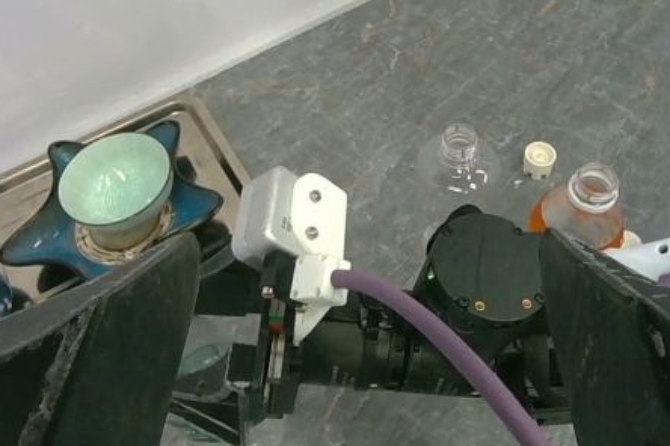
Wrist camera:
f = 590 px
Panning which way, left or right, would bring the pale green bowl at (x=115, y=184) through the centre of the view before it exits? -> left
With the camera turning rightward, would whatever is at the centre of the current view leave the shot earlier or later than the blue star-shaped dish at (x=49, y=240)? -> later
